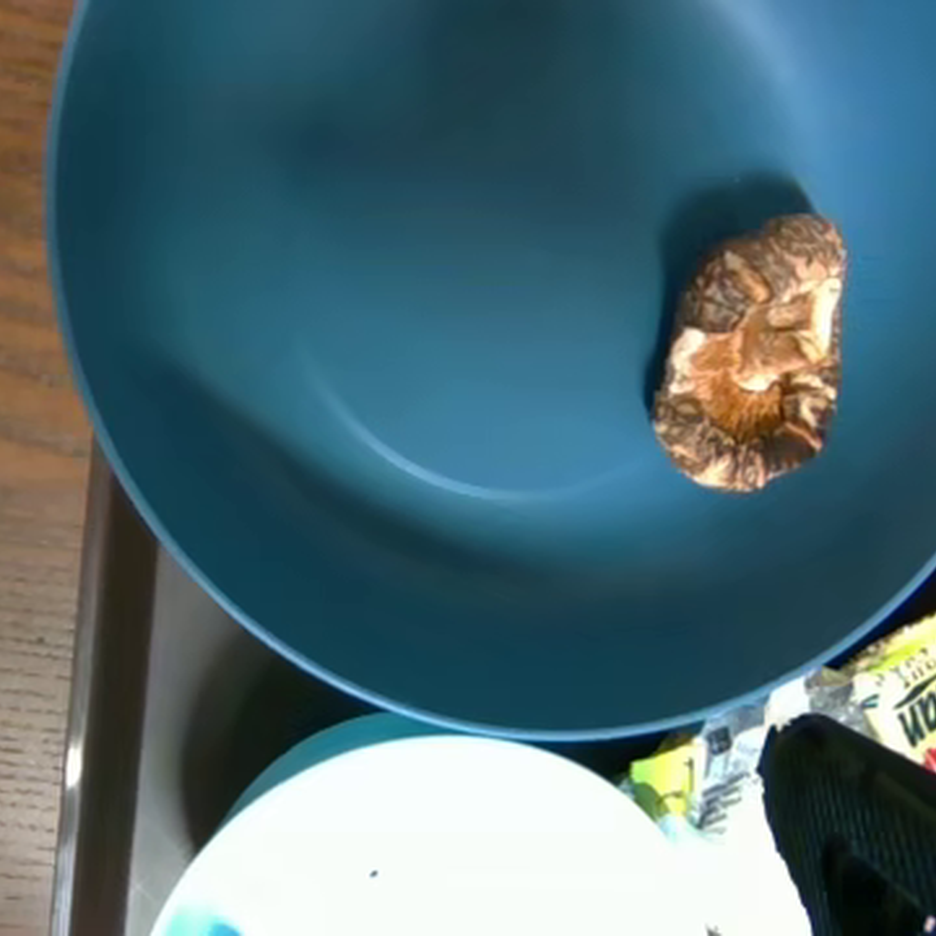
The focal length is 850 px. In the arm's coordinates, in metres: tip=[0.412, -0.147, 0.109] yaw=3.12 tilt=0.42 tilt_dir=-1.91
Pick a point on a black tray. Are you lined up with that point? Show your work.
Black tray: at (193, 705)
Spot straight below the gripper: (318, 629)
Offset right in the image ~ -0.026 m
Offset up in the image ~ -0.030 m
Image right, in the arm's axes = (cos(yaw), sin(yaw)) = (cos(3.12), sin(3.12)) = (-1.000, 0.022)
Image up, in the arm's axes = (-sin(yaw), cos(yaw)) = (-0.022, -1.000)
Move = offset right * image right + offset up * image up = -0.026 * (-1.000, 0.022) + (-0.030) * (-0.022, -1.000) = (0.027, 0.029) m
Goal = tip + move = (0.412, -0.147) + (0.027, 0.029) = (0.439, -0.118) m
Length of the move = sqrt(0.027**2 + 0.029**2) = 0.040 m
Lined up (within 0.02 m)? 0.040 >= 0.02, so no
